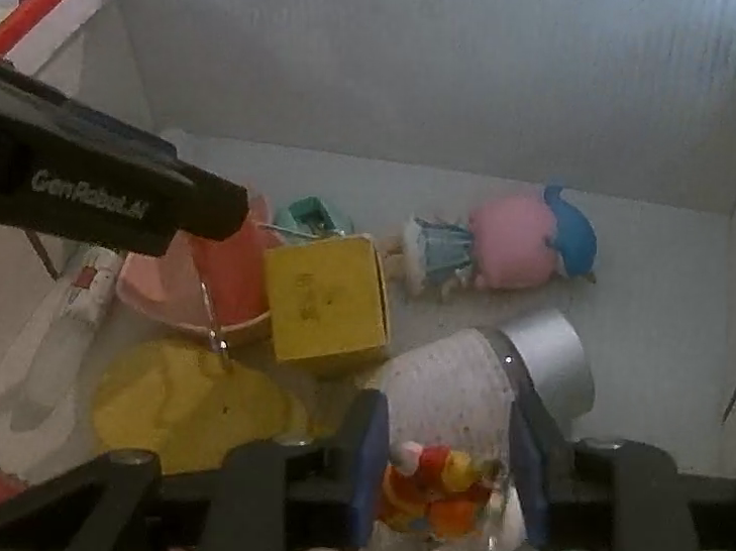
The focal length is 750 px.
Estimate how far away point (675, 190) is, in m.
0.297
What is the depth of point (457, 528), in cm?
13.1
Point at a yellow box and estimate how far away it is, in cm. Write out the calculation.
Location: (324, 291)
Endpoints: (270, 314), (385, 299)
Apparent size = √((385 - 270)² + (314 - 299)²) = 116 px
Physical size ≈ 3.1 cm
Distance = focal length × physical size / apparent size = 750 × 3.1 / 116 = 20.0 cm
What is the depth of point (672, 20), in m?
0.248
